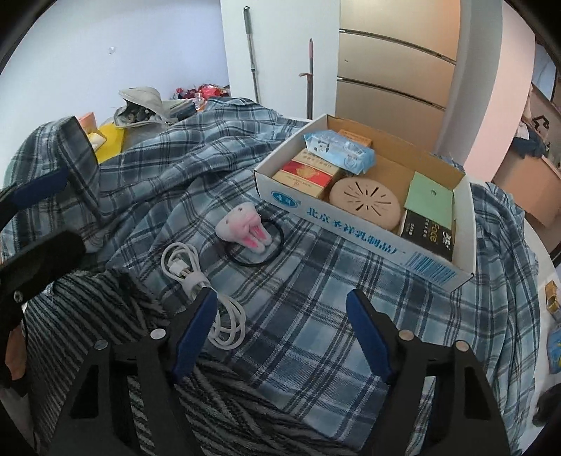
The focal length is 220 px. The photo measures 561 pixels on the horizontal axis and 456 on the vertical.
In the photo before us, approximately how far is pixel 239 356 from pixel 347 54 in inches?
41.79

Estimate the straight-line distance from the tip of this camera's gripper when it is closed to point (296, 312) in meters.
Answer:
0.049

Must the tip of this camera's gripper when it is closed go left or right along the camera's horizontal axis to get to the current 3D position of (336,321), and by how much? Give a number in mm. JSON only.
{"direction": "right", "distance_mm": 45}

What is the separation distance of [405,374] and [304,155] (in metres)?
0.249

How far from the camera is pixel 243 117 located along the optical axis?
1.205 feet

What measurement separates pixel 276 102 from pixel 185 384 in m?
1.765

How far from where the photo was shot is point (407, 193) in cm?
24.5

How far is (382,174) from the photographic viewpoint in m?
0.266

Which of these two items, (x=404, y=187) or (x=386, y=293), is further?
(x=404, y=187)

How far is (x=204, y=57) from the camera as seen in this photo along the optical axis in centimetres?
218.5

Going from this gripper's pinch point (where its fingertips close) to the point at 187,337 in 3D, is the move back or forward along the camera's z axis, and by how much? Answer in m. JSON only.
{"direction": "back", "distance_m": 0.054}

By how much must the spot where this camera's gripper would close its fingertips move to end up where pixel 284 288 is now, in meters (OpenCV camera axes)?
(0.003, 0.010, 0.051)

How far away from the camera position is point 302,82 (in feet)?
4.138

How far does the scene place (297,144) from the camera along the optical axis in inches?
10.39

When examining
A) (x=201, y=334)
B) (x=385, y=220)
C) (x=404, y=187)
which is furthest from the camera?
(x=404, y=187)

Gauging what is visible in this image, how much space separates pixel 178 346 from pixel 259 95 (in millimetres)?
1806

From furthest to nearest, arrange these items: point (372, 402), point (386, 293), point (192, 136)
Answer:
point (192, 136), point (386, 293), point (372, 402)

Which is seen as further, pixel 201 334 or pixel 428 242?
pixel 428 242

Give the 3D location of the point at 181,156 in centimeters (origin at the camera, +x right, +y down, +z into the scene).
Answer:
(-15.1, -12.0, 29.2)

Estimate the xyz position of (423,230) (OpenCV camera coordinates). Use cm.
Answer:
(14.7, -0.4, 18.5)

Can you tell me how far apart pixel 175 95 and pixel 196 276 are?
10.040 feet

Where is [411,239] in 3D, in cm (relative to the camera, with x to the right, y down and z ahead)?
(12.7, 0.5, 18.0)

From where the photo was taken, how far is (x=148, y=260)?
185mm

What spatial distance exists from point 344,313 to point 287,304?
48 millimetres

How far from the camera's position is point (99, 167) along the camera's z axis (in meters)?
0.208

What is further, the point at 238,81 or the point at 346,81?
the point at 238,81

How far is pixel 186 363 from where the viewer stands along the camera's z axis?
2.71 inches
